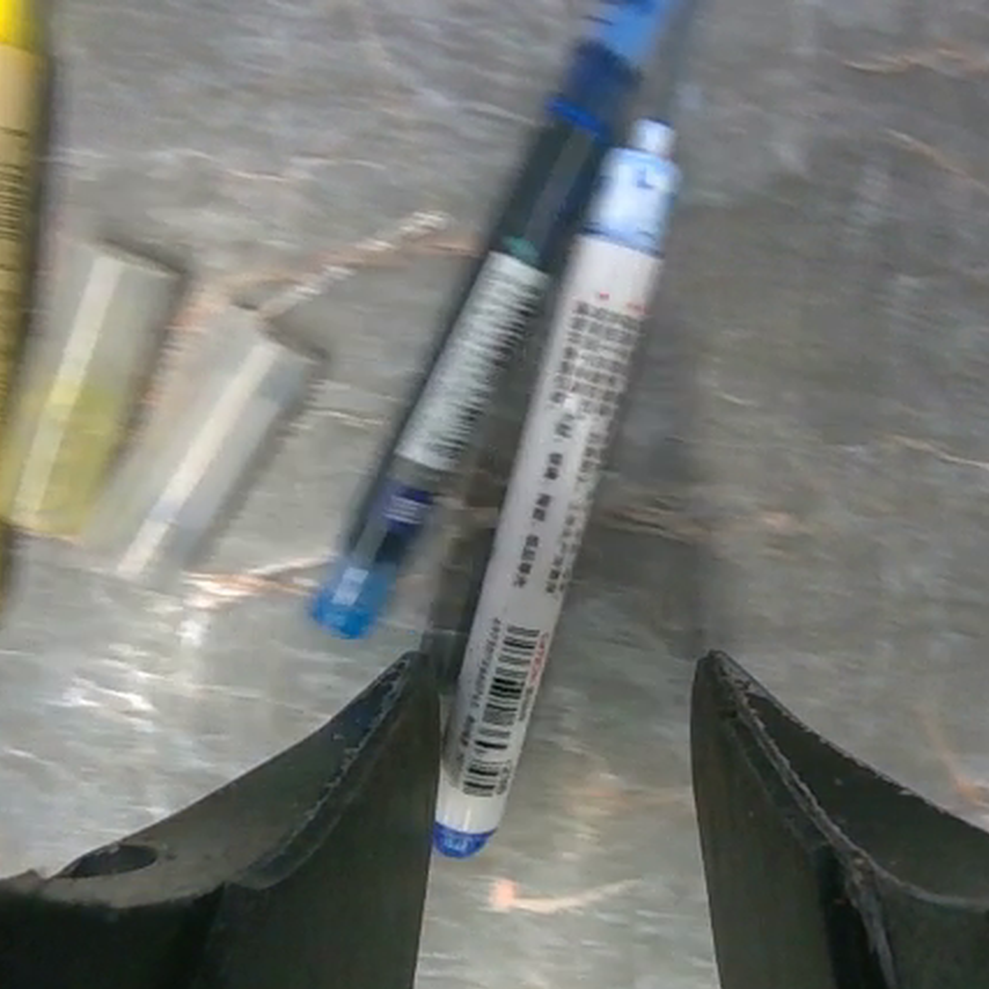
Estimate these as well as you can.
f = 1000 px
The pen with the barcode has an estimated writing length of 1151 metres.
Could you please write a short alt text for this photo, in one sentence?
Pens and other small items lie on a grey, marbled surface in front of a dark two-fingered gripper.
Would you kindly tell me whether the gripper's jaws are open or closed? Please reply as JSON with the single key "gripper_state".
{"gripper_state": "open"}
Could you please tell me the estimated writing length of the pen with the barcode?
1151 metres
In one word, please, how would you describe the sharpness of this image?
Blurry
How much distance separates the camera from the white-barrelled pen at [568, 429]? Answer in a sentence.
The white-barrelled pen at [568, 429] sits 5.5 inches from the camera.
